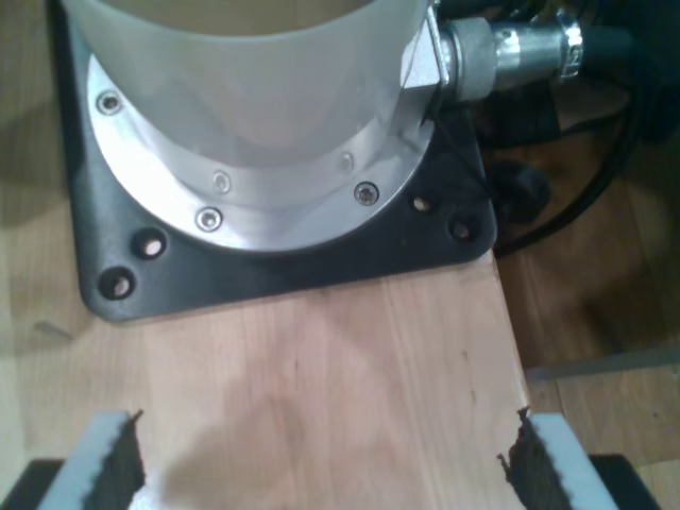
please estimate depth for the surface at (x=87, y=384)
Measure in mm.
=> 217
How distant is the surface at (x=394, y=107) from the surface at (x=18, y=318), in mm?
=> 143
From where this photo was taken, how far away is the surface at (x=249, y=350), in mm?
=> 222
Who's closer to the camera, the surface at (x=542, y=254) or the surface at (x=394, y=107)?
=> surface at (x=394, y=107)
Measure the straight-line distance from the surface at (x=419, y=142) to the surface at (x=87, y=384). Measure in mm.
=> 138
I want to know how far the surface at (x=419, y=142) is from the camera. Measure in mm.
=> 224
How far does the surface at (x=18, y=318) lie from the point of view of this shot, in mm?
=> 220
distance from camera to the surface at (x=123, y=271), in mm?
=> 221
